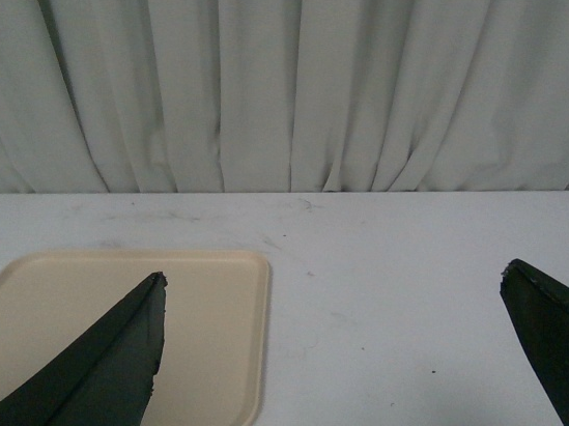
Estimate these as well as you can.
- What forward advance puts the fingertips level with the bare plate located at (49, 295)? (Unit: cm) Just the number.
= 24.6
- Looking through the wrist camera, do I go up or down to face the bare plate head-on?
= down
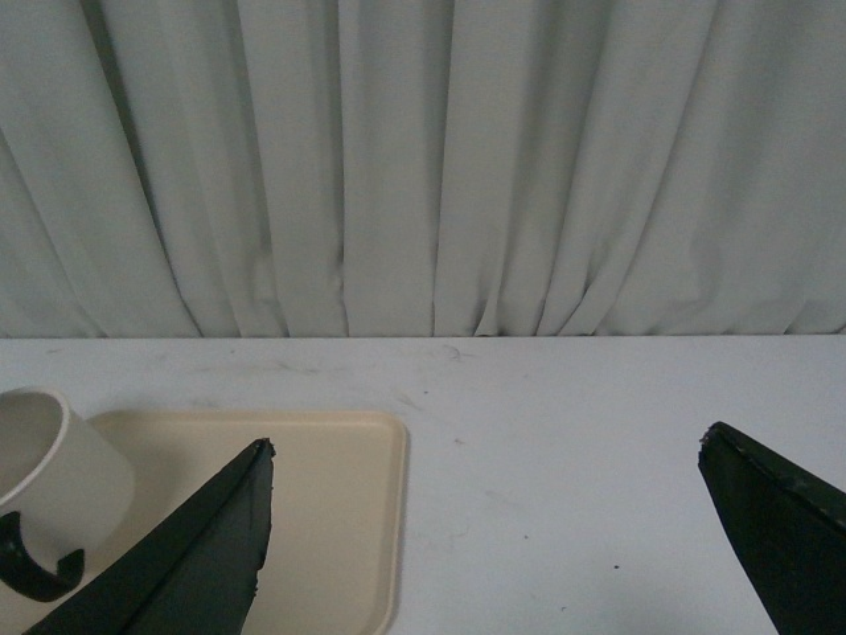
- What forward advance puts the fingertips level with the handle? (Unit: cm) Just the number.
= 10.2
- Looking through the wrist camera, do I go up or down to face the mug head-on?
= down
